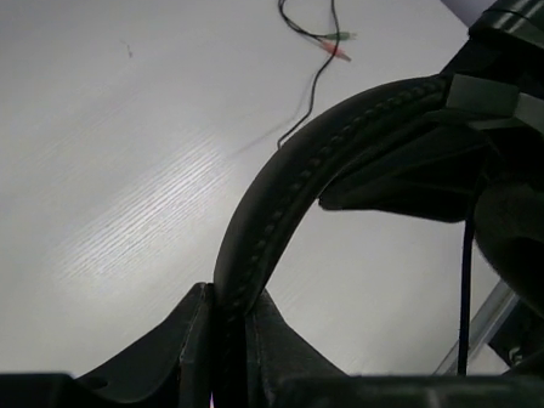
What distance separates the spot at pixel (278, 102) from the camera in centimetres? Just the number.
60.0
camera to the spot at pixel (148, 118) longer than camera to the spot at pixel (7, 313)?
Yes
The spot at pixel (312, 69) — depth in centimetres? Just the number.
63.5
What's the z-distance of the spot at pixel (182, 364) from the camera in centimetres? Just the number.
8.3
the spot at pixel (253, 20) further from lens than the spot at pixel (477, 80)
Yes
Report the point-to-point distance between the spot at pixel (182, 364) and the spot at pixel (477, 80). (in centimetres) Just the number.
10.6
